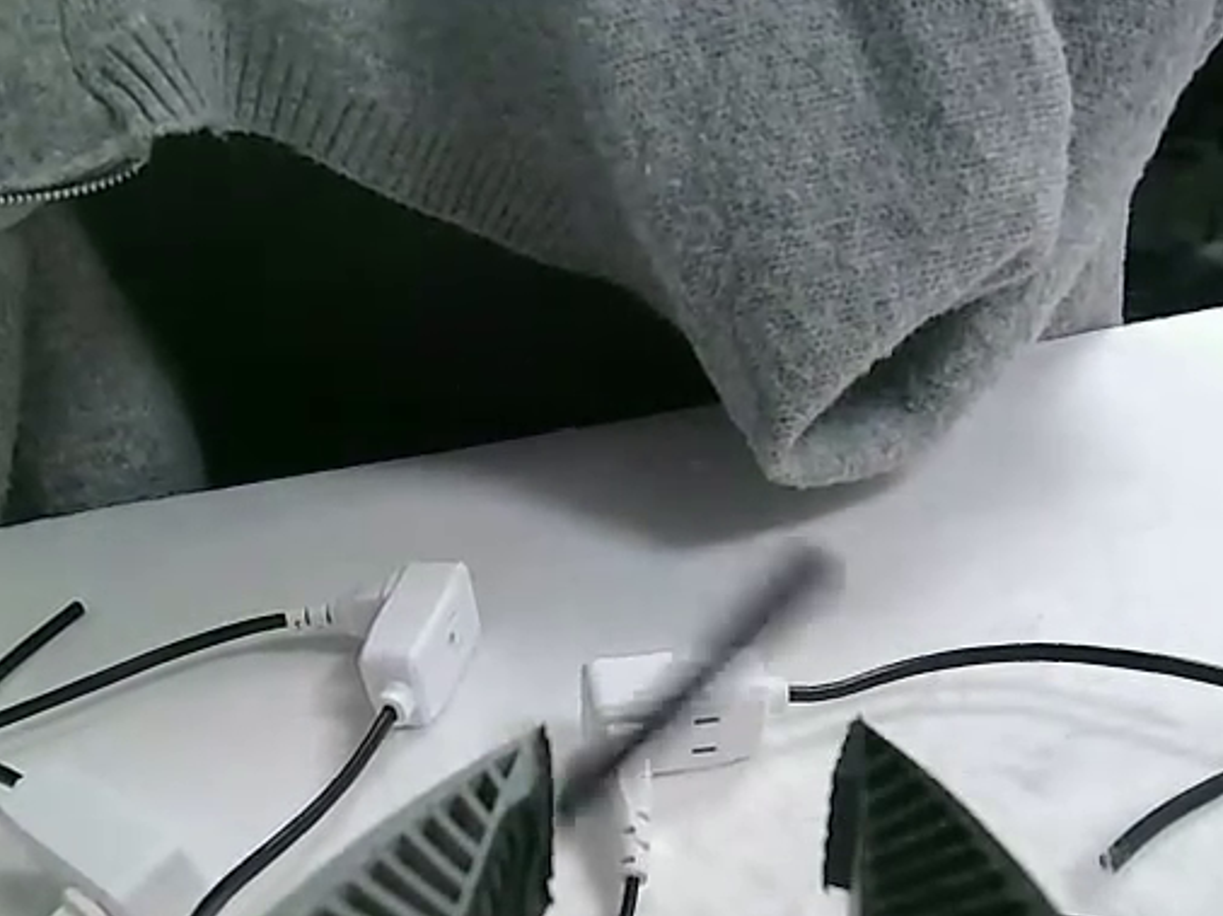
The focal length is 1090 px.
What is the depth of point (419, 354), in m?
0.426
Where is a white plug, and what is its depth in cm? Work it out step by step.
Location: (424, 636)
Edge pixels: (394, 708), (453, 565)
Size in the image = sqrt((453 - 394)^2 + (708 - 565)^2) = 155 px
Actual size: about 4.1 cm
Distance = focal length * actual size / size in the image = 1090 * 4.1 / 155 = 28.8 cm
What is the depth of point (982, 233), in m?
0.293
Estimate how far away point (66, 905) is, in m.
0.226
